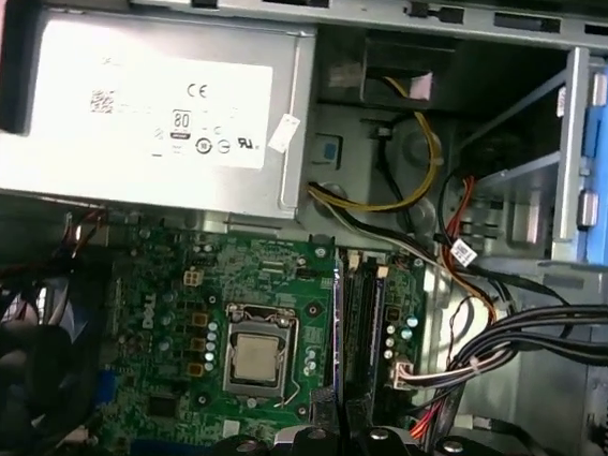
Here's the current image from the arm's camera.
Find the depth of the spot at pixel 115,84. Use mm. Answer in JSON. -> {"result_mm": 179}
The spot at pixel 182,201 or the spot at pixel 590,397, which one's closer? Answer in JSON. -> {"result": "spot at pixel 182,201"}
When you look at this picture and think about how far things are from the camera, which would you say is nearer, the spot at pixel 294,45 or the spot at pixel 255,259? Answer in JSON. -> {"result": "spot at pixel 294,45"}
